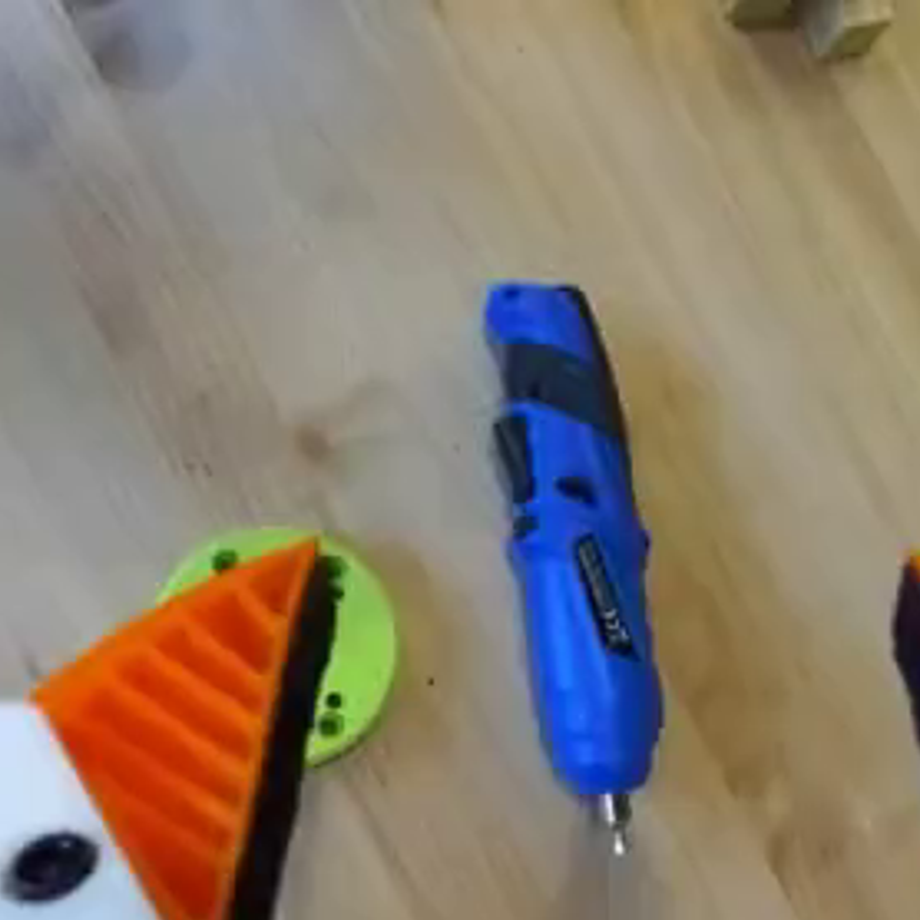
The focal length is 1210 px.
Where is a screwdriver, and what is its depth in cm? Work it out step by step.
Pixel: (560, 441)
Edge pixels: (542, 287), (619, 851)
Apparent size = √((619 − 542)² + (851 − 287)²) = 569 px
Actual size ≈ 22.7 cm
Depth = focal length × actual size / apparent size = 1210 × 22.7 / 569 = 48.3 cm
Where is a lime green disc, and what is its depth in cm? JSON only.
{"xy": [362, 656], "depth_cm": 44.5}
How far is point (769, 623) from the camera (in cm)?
52.4
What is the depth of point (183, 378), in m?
0.465
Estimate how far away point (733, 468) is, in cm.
53.4
